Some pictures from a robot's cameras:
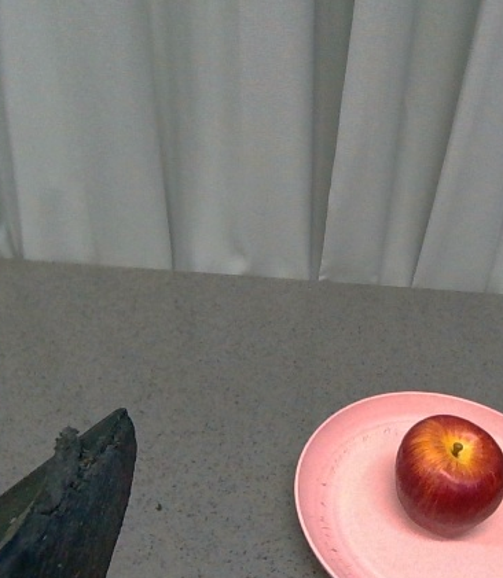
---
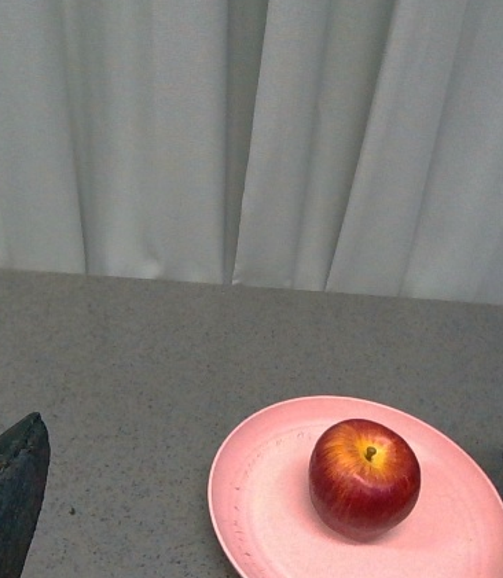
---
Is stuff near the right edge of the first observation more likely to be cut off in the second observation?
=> no
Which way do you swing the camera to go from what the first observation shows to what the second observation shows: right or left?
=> right
